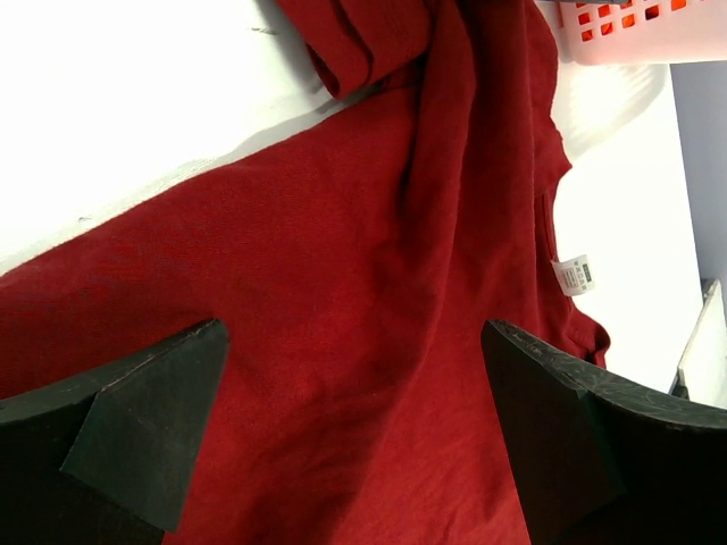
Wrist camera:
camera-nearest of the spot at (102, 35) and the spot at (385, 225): spot at (102, 35)
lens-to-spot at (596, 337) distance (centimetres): 33.5
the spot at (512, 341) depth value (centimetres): 11.8
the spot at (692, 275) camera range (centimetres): 53.9
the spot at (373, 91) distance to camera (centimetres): 19.2
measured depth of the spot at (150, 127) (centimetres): 13.7
